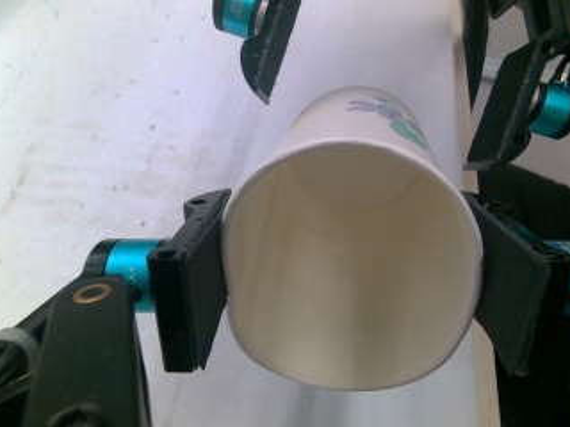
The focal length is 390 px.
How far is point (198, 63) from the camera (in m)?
0.28
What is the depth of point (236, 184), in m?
0.23
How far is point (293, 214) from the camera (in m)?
0.14
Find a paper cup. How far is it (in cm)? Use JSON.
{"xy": [351, 244], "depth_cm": 13.8}
